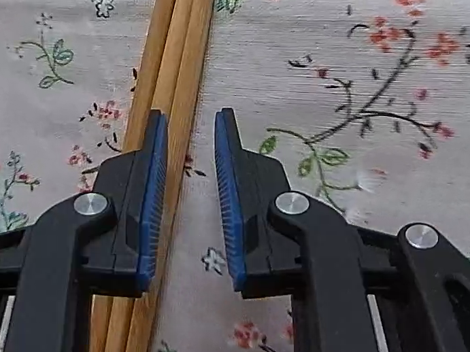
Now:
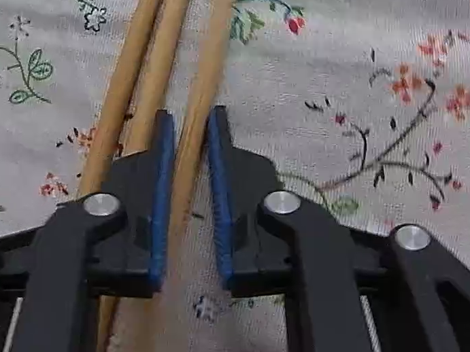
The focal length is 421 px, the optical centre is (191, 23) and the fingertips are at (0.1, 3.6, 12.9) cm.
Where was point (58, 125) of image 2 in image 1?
[80, 102]
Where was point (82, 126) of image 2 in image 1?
[100, 100]
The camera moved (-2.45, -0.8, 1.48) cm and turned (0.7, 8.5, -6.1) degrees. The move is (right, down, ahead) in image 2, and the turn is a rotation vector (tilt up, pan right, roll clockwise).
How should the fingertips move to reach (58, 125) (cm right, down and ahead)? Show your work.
In image 1: (80, 102)
Lens distortion: large, but it mostly cancels out here
Corrected for the turn = (80, 102) rotated by (-0.7, -8.5, 6.1) degrees = (1, 95)
Disparity in x = 1 − 58 = -57 px
Pixels from centre = 1 − 191 = -190 px
Depth = (focal length × move right − pixels from centre × move ahead) / disparity = (421 × (-2.45) − (-190) × 1.48) / (-57) = (-1031.45 − (-281.2)) / (-57) = -750.25 / (-57) = 13.2 cm
Right of the camera ≈ -4.4 cm
Down from the camera ≈ 3.4 cm
Offset = (right, down, depth) − fingertips = (-4.4, 3.4, 13.2) − (0.1, 3.6, 12.9) = (-4.5, -0.2, 0.3) cm
Between the fingers? maybe
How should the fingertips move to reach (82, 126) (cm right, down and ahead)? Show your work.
In image 1: (100, 100)
Lens distortion: small
Corrected for the turn = (100, 100) rotated by (-0.7, -8.5, 6.1) degrees = (23, 95)
Disparity in x = 23 − 82 = -59 px
Pixels from centre = 23 − 191 = -168 px
Depth = (focal length × move right − pixels from centre × move ahead) / disparity = (421 × (-2.45) − (-168) × 1.48) / (-59) = (-1031.45 − (-248.64)) / (-59) = -782.81 / (-59) = 13.3 cm
Right of the camera ≈ -3.6 cm
Down from the camera ≈ 3.4 cm
Offset = (right, down, depth) − fingertips = (-3.6, 3.4, 13.3) − (0.1, 3.6, 12.9) = (-3.7, -0.2, 0.4) cm
Between the fingers? maybe
